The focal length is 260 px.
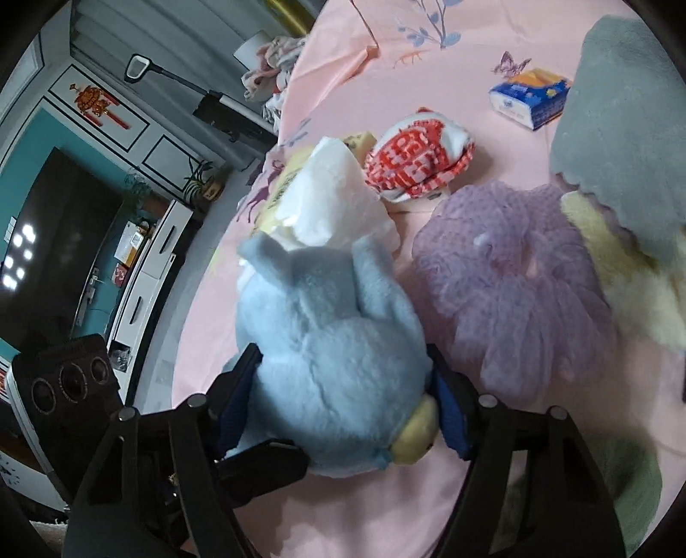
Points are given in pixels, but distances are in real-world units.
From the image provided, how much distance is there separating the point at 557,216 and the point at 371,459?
0.137 metres

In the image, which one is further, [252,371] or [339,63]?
[339,63]

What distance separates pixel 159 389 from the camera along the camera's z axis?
132.7 cm

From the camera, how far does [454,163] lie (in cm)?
13.7

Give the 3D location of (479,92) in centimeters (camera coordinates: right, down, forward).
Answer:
(14.2, -19.6, 19.5)

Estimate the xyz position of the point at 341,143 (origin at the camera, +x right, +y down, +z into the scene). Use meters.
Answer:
(-0.002, -0.095, 0.166)

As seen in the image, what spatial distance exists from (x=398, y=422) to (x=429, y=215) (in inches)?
5.49

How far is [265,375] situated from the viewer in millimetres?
87

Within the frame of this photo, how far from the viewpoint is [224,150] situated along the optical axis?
1751 mm

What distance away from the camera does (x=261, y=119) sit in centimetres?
106.9

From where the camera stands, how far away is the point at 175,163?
5.756 feet

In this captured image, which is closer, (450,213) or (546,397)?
(546,397)

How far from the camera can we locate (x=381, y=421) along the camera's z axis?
7.6 centimetres

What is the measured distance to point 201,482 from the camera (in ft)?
0.135

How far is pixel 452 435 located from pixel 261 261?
0.087 metres

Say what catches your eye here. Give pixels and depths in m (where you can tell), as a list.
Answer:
- purple mesh puff (510, 279)
- grey cloth (622, 129)
- cream plush (635, 283)
- blue plush (326, 344): 0.083 m
- blue tissue pack (532, 99): 0.126 m
- red-and-white cloth (420, 159): 0.135 m

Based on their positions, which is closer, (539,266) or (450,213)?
(539,266)

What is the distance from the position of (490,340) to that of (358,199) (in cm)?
10.9
